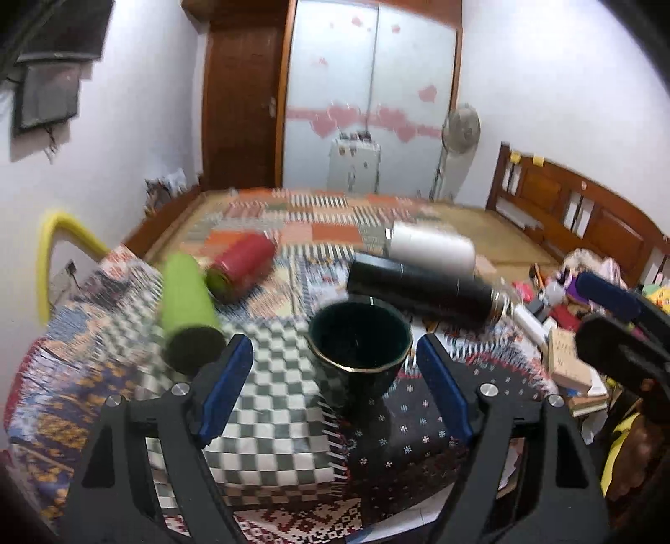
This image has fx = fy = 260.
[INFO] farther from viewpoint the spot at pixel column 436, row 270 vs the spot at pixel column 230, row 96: spot at pixel column 230, row 96
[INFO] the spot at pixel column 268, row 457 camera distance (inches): 6.2
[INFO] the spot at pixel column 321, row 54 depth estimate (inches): 61.3
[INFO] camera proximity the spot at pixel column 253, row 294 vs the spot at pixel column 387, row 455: spot at pixel column 387, row 455
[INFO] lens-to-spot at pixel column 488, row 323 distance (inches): 11.1
